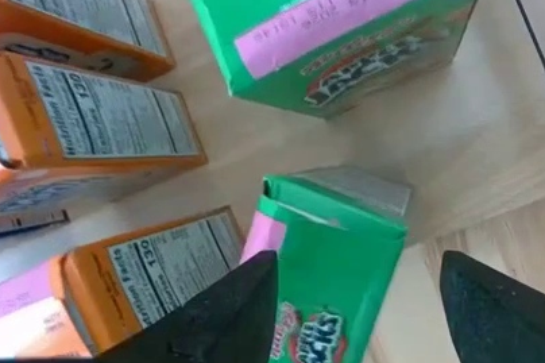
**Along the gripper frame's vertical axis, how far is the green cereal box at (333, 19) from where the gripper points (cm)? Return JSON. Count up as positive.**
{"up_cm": 5.9}

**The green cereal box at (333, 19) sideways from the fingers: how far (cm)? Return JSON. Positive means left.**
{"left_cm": 0.7}

